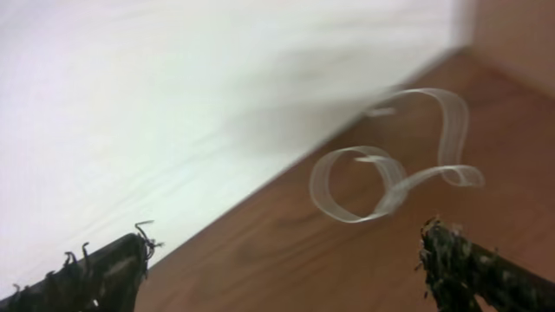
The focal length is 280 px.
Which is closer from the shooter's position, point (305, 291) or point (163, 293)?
point (305, 291)

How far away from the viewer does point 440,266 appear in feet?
0.285

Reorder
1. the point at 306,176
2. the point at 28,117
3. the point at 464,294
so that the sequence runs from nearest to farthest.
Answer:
the point at 464,294
the point at 28,117
the point at 306,176

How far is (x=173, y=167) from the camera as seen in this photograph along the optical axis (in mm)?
361

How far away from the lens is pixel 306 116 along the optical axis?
417mm

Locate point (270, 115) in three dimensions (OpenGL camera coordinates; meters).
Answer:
(-0.005, 0.053, -0.382)

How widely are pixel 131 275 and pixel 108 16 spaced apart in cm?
22.4

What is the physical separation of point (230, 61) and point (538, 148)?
0.373m

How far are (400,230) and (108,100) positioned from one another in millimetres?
357

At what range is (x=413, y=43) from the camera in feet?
1.373

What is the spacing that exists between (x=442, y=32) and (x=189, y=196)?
0.461m

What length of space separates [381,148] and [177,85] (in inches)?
11.40

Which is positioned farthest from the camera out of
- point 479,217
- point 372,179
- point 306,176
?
point 306,176

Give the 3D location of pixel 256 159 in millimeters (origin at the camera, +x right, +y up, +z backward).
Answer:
(-28, -7, -425)

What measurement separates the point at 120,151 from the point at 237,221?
207 mm

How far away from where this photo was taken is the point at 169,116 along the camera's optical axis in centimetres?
31.2

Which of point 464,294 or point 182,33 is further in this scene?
point 182,33

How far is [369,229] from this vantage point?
0.363 metres

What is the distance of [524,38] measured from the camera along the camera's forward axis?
1.101 feet

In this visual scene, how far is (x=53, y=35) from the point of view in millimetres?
218

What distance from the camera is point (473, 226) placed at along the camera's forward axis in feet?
1.049

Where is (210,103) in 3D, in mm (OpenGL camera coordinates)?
(-75, 59, -325)

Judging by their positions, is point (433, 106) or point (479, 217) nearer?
point (479, 217)
